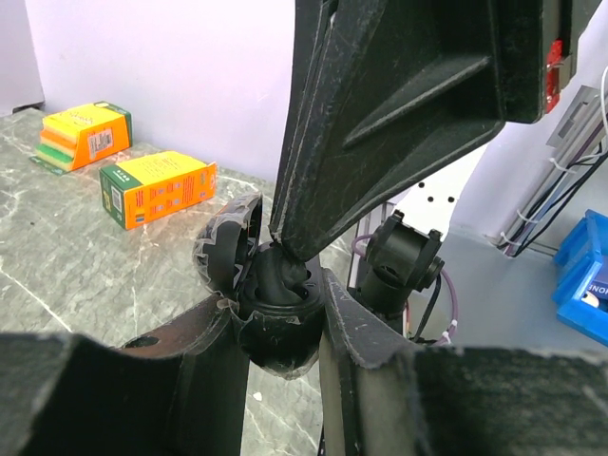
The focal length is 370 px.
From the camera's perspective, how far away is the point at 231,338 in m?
0.09

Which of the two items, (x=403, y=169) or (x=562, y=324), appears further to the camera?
(x=562, y=324)

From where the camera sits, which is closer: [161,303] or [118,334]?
[118,334]

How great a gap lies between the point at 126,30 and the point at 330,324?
774 mm

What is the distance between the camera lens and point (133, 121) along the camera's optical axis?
0.78 metres

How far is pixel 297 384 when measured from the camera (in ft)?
1.35

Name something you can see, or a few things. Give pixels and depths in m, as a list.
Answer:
- open black case (277, 354): 0.097 m

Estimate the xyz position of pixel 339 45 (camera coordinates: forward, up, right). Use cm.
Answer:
(9.2, 4.6, 0.9)

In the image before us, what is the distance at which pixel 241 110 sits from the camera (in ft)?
2.34

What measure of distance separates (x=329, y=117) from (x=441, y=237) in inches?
13.80

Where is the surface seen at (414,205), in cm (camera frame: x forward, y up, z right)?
(41.8, 2.8, 12.6)

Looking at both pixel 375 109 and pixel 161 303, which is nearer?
pixel 375 109

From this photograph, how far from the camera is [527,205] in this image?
67.9cm

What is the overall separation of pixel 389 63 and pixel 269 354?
0.275 ft

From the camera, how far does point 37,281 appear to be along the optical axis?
1.436 ft

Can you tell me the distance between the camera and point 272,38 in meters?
0.63

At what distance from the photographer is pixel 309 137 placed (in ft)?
0.33

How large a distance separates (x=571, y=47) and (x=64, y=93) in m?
0.92
